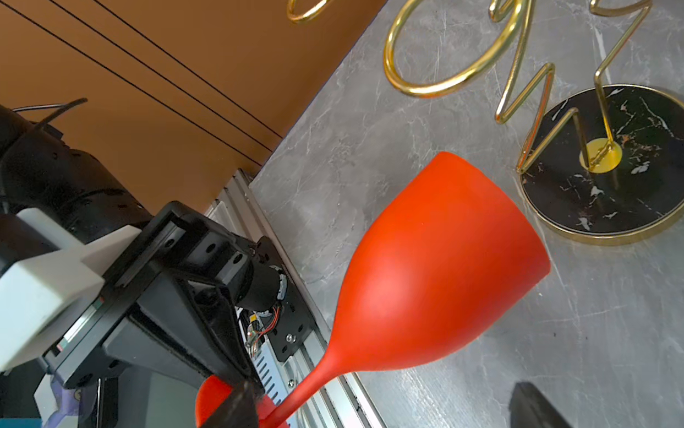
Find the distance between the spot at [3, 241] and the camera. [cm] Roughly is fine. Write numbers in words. Fourteen centimetres
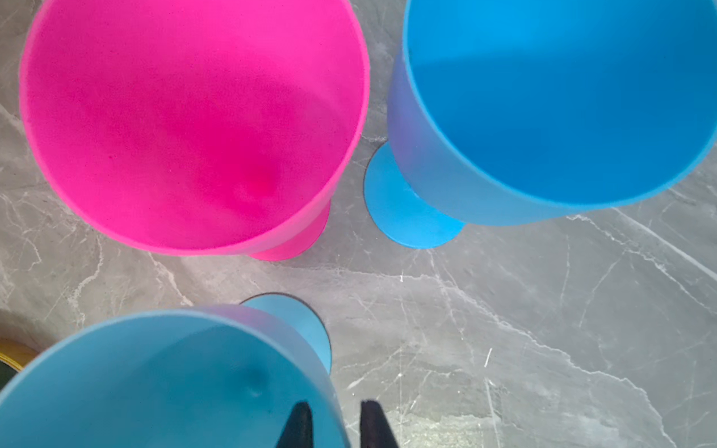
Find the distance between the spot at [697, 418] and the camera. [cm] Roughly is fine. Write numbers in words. Twenty-six centimetres
